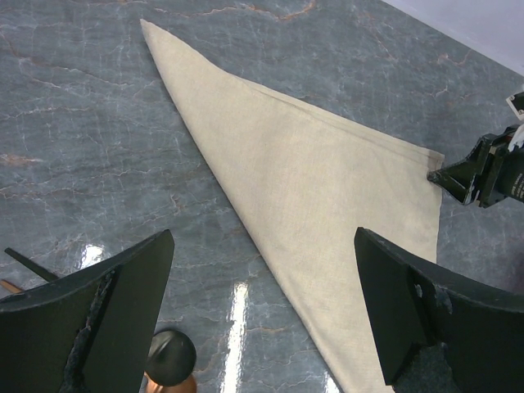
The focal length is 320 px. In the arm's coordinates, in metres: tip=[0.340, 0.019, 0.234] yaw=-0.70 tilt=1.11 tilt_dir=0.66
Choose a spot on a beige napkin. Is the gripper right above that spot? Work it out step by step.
Beige napkin: pixel (306, 175)
Where the gripper would land: (190, 249)
Gap right in the image ≈ 0.147 m
Gap up in the image ≈ 0.096 m
Image right, in the arm's axes = (cos(yaw), sin(yaw)) = (cos(-0.70), sin(-0.70)) = (0.765, -0.644)
Image up, in the arm's axes = (-sin(yaw), cos(yaw)) = (0.644, 0.765)
Move = gap right × image right + gap up × image up = 0.147 × (0.765, -0.644) + 0.096 × (0.644, 0.765) = (0.174, -0.021) m
Goal = tip + move = (0.340, 0.019) + (0.174, -0.021) = (0.514, -0.002) m
Distance to move = √(0.174² + (-0.021)²) = 0.175 m
Lined up (within 0.02 m)? 0.175 ≥ 0.02, so no
